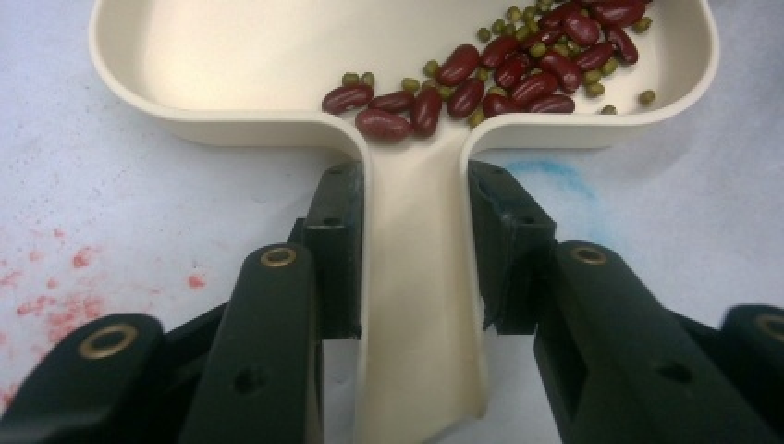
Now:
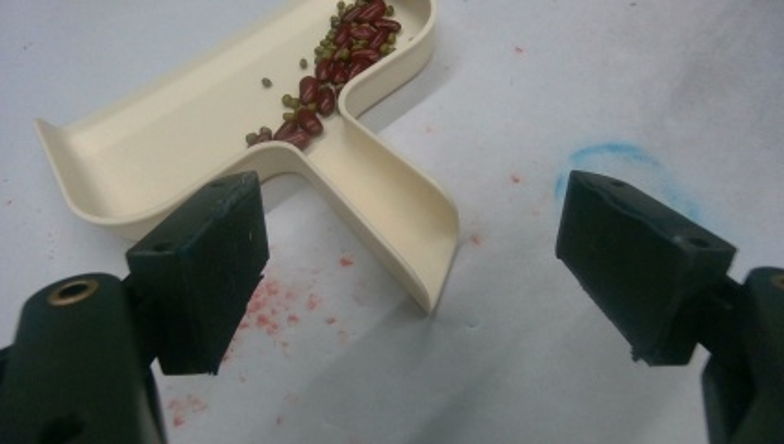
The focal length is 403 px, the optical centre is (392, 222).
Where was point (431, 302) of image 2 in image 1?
hidden
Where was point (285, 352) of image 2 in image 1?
hidden
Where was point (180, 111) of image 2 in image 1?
out of view
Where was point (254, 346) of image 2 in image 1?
hidden
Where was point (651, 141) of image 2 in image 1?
[592, 165]
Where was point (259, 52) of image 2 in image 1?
out of view
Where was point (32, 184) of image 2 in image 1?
out of view
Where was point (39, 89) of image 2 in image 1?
out of view
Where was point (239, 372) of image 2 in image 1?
hidden
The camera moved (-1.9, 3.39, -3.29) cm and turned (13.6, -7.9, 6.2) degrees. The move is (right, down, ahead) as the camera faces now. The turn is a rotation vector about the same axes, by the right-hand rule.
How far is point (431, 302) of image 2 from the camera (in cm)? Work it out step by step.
In image 1: hidden, so can't triangulate
Depth by eye ≈ 13.1 cm
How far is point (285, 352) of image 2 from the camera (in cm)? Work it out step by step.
In image 1: hidden, so can't triangulate
Depth by eye ≈ 13.2 cm
